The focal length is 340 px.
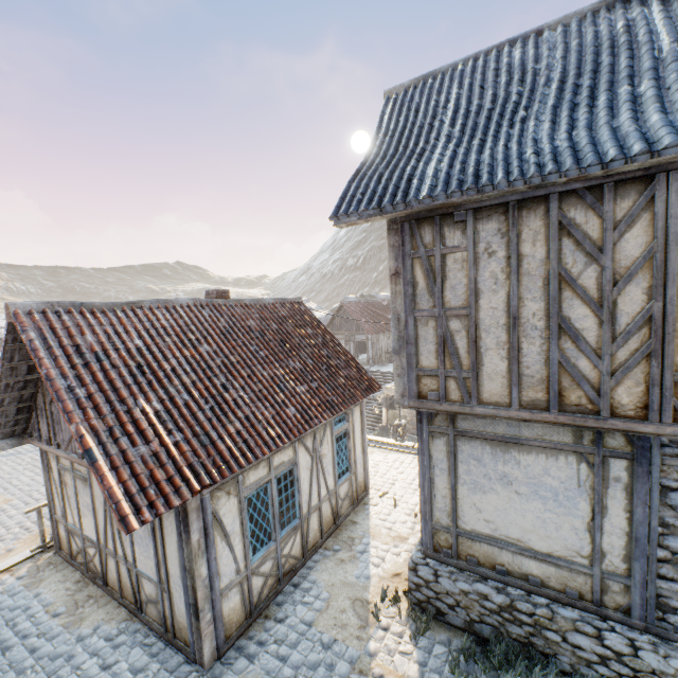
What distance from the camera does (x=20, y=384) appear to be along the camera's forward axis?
22.3 ft

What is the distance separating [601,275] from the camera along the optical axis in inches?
157

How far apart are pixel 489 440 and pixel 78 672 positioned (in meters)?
7.69

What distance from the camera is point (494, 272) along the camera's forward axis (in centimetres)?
459

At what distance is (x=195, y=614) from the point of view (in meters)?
5.39

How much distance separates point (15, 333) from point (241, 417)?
4.16 m

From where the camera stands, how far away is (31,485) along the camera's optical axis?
1206 centimetres

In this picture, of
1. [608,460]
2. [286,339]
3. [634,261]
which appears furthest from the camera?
[286,339]

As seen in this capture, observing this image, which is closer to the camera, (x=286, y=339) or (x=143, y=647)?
(x=143, y=647)

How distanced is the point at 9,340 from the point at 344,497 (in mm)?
7948

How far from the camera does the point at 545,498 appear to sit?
5113 millimetres

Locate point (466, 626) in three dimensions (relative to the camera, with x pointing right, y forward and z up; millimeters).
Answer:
(2176, 5777, -4902)

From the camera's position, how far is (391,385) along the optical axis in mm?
23516

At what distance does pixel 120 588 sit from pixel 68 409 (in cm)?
432

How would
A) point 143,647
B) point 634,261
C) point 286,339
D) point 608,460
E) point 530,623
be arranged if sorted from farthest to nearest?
point 286,339 > point 143,647 > point 530,623 > point 608,460 > point 634,261

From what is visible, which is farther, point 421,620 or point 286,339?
point 286,339

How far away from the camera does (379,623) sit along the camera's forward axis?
606 centimetres

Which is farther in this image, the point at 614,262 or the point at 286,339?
the point at 286,339

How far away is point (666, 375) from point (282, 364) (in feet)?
23.2

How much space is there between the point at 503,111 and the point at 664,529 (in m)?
6.16

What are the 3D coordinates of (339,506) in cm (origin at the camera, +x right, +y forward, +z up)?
(1, 886, -439)

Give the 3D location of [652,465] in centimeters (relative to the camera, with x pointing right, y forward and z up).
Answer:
(405, 439, -164)

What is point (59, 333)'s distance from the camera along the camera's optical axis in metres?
5.76
